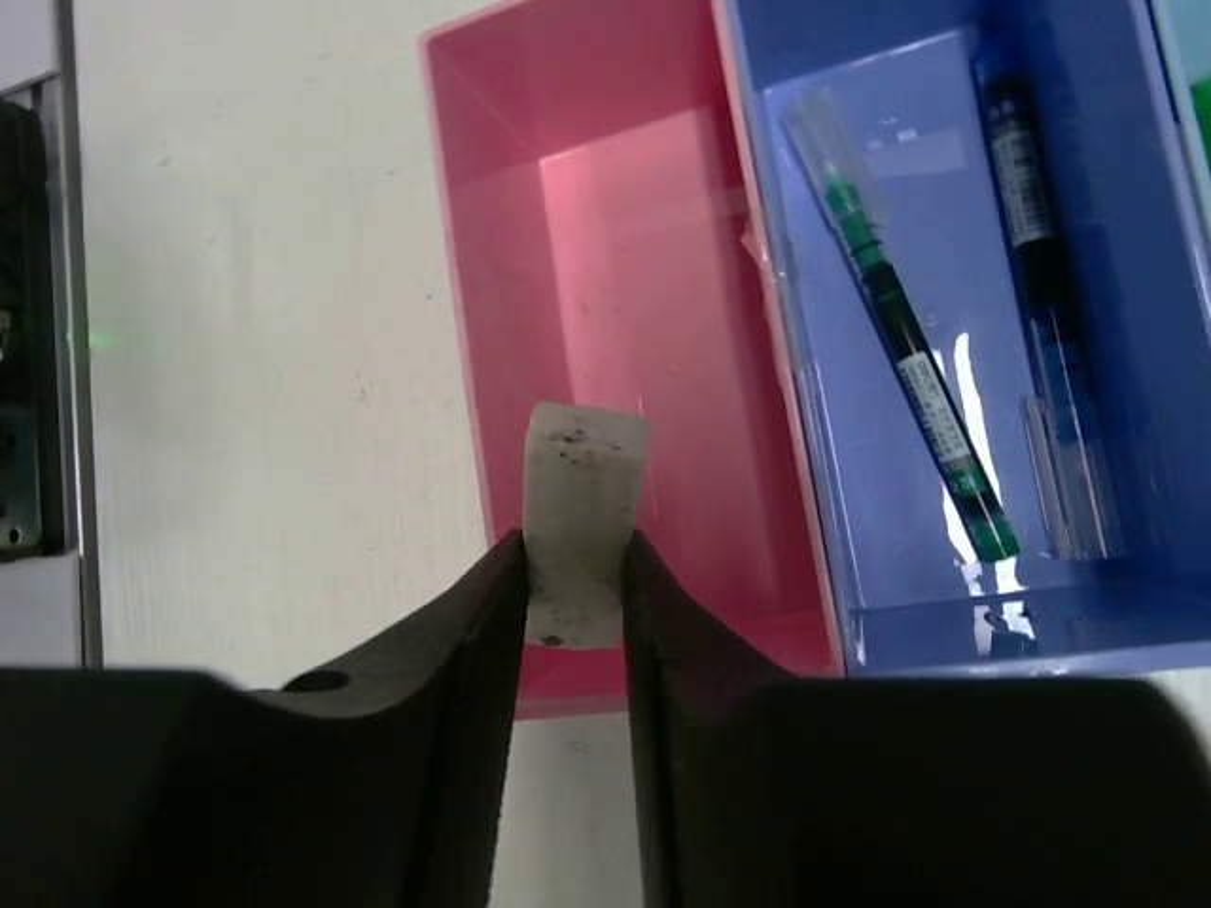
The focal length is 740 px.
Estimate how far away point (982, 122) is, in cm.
20.5
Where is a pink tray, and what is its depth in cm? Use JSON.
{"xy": [608, 282], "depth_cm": 23.7}
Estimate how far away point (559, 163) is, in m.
0.24
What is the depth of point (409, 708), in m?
0.07
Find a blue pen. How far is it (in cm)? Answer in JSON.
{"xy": [1083, 515], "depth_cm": 19.1}
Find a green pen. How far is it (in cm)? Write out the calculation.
Location: (829, 159)
Edges: (802, 95), (1008, 556)
Apparent size = sqrt((1008 - 802)^2 + (556 - 95)^2) = 505 px
True size: about 14.5 cm
Depth = focal length * true size / apparent size = 740 * 14.5 / 505 = 21.2 cm
